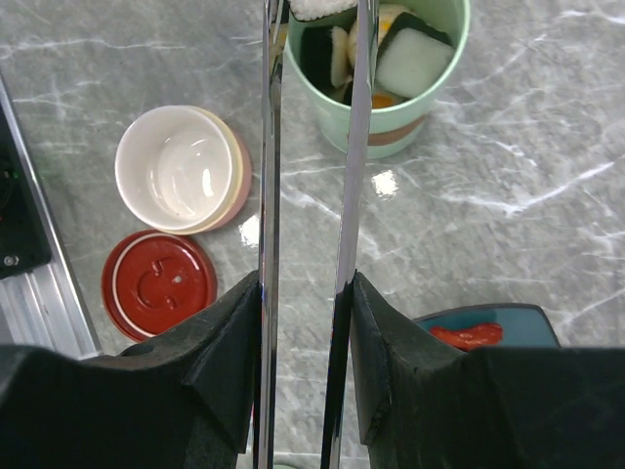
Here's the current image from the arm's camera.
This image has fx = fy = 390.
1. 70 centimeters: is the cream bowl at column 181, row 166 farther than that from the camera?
No.
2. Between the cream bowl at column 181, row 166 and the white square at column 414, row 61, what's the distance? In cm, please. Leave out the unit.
24.0
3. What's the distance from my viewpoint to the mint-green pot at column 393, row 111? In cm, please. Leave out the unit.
21.8
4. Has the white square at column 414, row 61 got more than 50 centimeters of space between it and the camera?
No.
